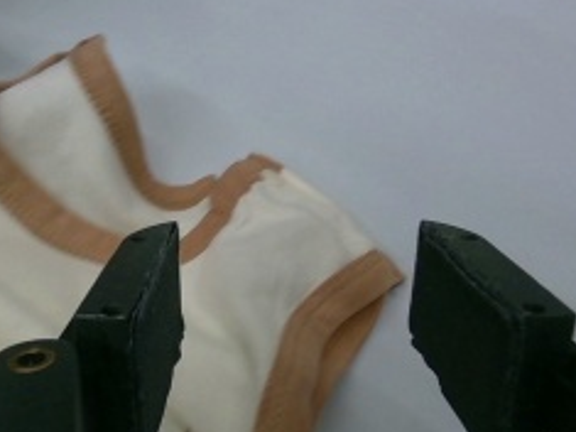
How far from the camera would you say pixel (533, 423) is? (Unit: millimetres) A rough figure will do.

I'd estimate 73 mm.

What is the distance between the camera and pixel (268, 187)? (Unit: millimetres) A rough figure will do.

The depth is 178 mm.

Along the viewing direction, how far away is pixel (96, 190)? (Unit: millimetres) A rough figure will do.

Looks like 164 mm.

What depth would a depth sensor at the camera report for pixel (170, 200)? (Unit: millimetres) A rough figure will do.

About 174 mm from the camera.

what is distance of pixel (454, 143) to the camera
(Unit: millimetres) A rough figure will do.

197 mm from the camera.

When you look at this picture and think about how far things are from the camera, which would you say is nearer, pixel (437, 6) or pixel (263, 359)?

Pixel (263, 359) is nearer the lens.

